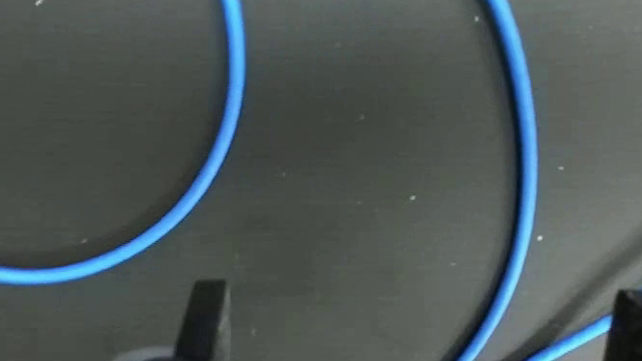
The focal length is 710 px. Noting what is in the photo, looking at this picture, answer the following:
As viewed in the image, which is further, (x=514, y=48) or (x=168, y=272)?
(x=168, y=272)

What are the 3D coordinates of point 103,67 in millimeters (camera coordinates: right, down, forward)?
(-82, -42, 267)

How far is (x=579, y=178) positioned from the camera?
0.288 meters

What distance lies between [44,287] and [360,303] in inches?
5.40

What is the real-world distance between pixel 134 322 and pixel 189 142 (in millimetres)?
89

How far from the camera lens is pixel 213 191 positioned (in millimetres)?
286

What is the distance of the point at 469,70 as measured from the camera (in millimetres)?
271

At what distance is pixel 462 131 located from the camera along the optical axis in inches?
11.00

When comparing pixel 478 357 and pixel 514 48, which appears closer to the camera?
pixel 514 48

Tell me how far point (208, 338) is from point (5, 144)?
188mm

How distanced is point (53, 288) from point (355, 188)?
138 millimetres

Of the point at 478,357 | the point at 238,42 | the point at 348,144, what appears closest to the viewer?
the point at 238,42

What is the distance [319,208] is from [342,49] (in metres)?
0.065

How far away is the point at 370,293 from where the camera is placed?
1.003 feet

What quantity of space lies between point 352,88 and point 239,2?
52 millimetres

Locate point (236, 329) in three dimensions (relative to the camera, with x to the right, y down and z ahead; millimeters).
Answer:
(-38, 67, 311)

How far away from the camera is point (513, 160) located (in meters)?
0.284

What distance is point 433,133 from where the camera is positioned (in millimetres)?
279

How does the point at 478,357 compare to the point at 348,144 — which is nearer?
the point at 348,144

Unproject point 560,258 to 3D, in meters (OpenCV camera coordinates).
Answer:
(0.100, 0.033, 0.301)

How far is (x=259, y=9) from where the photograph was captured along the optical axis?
260mm

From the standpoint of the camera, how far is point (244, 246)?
0.971 ft

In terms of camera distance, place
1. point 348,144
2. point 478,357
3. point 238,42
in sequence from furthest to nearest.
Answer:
point 478,357
point 348,144
point 238,42
